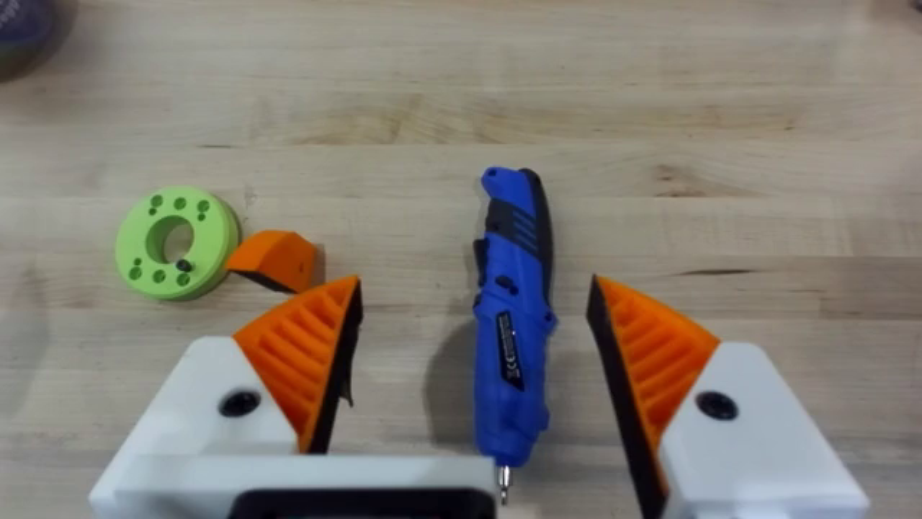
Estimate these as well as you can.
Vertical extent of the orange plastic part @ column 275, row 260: 7.7 cm
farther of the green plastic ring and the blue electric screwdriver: The green plastic ring
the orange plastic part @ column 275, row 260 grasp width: 3.6 cm
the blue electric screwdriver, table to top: 7.9 cm
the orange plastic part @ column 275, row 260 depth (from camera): 34.2 cm
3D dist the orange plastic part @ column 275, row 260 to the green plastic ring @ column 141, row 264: 12.3 cm
